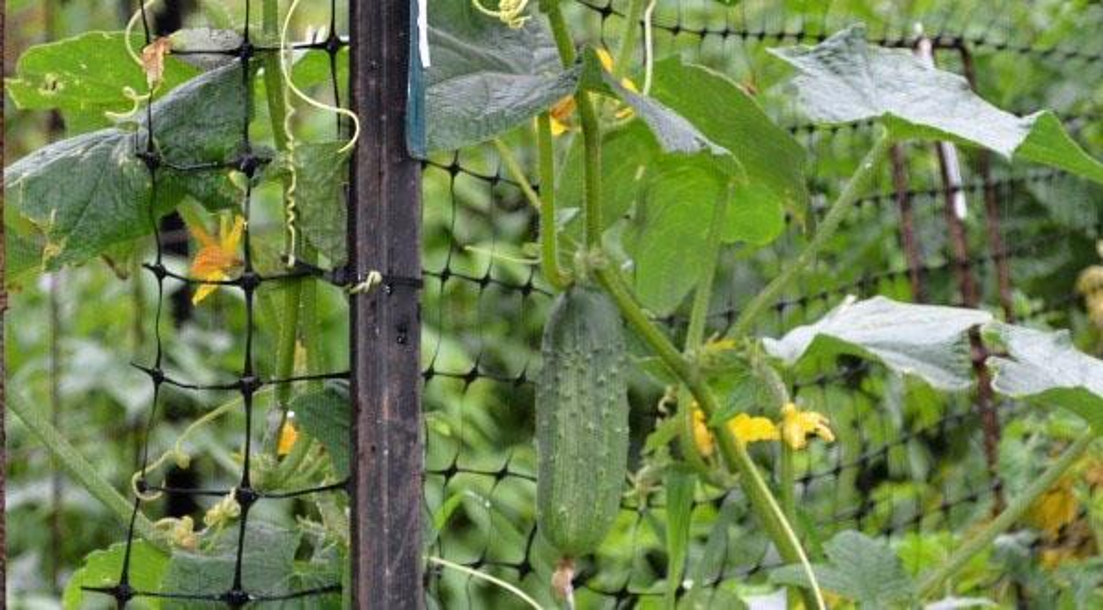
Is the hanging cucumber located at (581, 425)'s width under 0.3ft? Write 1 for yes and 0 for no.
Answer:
1
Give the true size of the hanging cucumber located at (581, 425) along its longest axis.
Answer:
0.5ft
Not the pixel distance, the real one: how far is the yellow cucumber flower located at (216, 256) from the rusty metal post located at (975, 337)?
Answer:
3.0ft
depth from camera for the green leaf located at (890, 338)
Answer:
4.8ft
